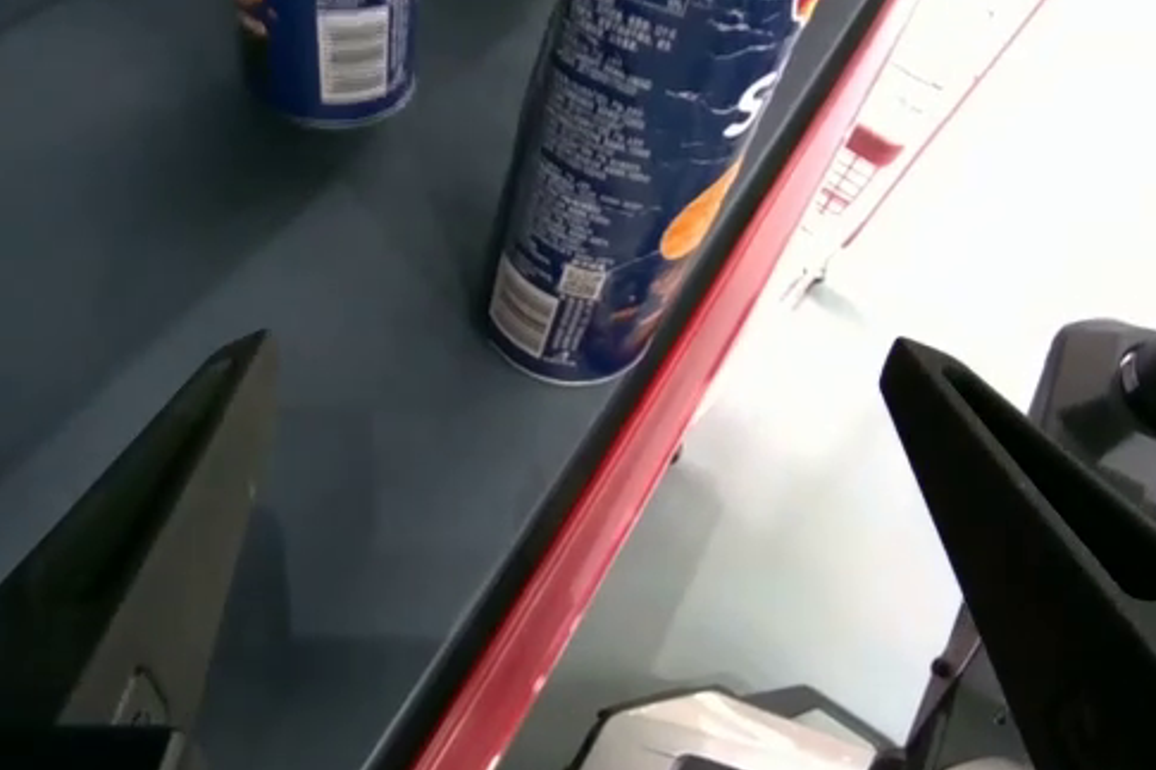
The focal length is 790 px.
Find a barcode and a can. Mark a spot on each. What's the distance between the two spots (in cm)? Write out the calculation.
Barcode: at (520, 303), depth ≈ 25.3 cm
Can: at (675, 27), depth ≈ 16.3 cm
Gap across the image ≈ 5.8 cm
Depth gap = 25.3 - 16.3 = 9.0 cm
Distance = sqrt(gap across the image^2 + depth gap^2) = sqrt(5.8^2 + 9.0^2) = 10.7 cm
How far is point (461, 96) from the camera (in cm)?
34.4
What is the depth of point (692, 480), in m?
1.347
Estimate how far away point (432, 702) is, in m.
0.221
